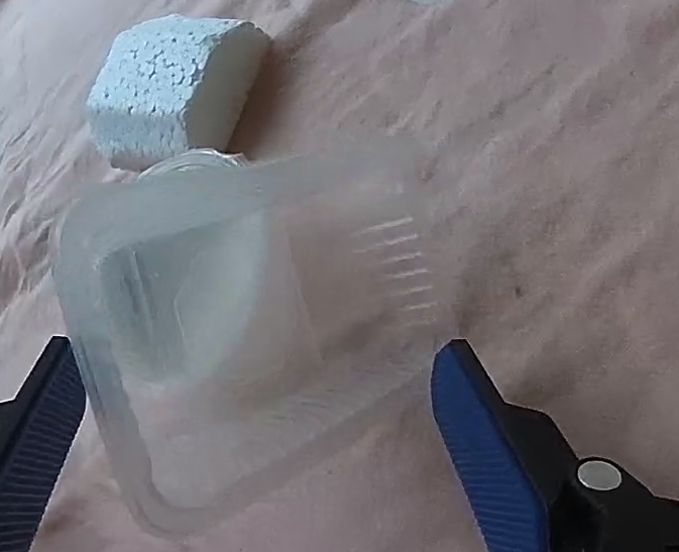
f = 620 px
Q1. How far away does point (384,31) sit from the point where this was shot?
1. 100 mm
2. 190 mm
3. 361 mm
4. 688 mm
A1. 2

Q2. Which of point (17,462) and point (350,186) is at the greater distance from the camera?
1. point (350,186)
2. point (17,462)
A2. 1

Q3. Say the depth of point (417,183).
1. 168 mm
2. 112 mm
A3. 1

